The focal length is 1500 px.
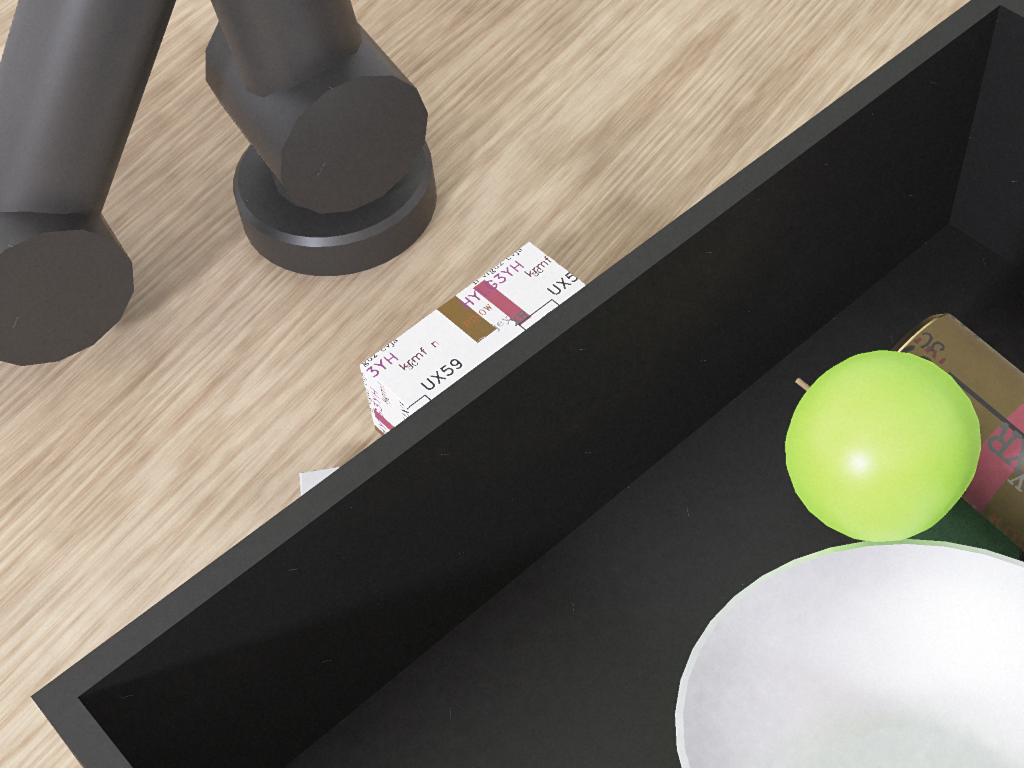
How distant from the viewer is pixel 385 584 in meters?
0.702

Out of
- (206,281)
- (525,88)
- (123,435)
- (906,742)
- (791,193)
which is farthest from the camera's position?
(525,88)

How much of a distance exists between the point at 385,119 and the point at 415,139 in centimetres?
3.0

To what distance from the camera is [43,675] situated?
0.783 meters

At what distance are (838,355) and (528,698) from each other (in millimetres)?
277

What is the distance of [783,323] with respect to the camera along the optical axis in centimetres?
84.1

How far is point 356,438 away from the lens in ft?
2.826

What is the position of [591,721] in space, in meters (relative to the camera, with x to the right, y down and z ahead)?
(0.039, 0.167, 0.743)

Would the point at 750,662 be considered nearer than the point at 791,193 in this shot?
Yes

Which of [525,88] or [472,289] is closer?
[472,289]

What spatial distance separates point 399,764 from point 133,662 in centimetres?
18.5

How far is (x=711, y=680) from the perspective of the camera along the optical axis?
61.3 centimetres

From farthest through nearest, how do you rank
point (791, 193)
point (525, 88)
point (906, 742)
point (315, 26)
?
point (525, 88), point (315, 26), point (791, 193), point (906, 742)

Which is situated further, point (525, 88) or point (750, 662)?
point (525, 88)

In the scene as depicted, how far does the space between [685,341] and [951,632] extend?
0.677ft

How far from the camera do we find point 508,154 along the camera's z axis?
3.258 feet

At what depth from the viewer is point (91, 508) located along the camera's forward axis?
84.5 cm

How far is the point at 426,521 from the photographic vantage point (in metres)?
0.693

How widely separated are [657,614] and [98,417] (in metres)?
0.350

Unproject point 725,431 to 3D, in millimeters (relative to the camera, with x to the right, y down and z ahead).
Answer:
(120, 27, 843)

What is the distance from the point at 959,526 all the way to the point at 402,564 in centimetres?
28.5

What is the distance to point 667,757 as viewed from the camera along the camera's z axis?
729mm

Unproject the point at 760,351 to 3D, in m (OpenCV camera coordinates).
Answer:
(0.139, -0.018, 0.842)
